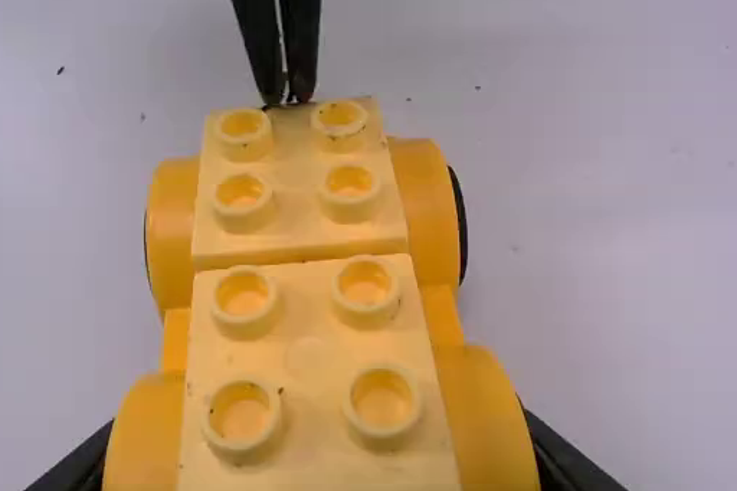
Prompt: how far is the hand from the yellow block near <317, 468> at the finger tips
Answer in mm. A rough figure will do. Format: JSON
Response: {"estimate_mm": 27}

